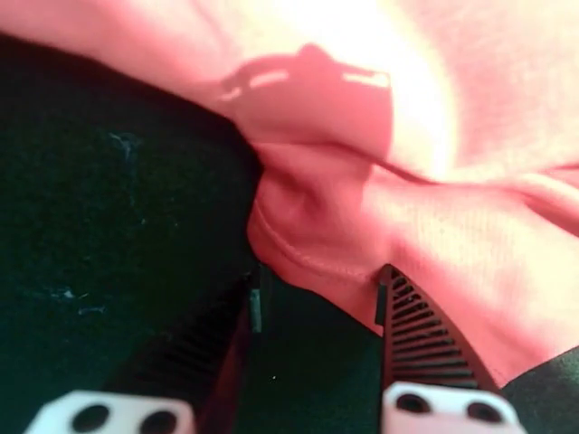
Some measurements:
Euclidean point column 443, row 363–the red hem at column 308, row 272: 52mm
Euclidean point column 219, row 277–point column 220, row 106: 63mm
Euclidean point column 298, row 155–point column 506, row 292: 78mm
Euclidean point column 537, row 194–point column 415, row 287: 45mm
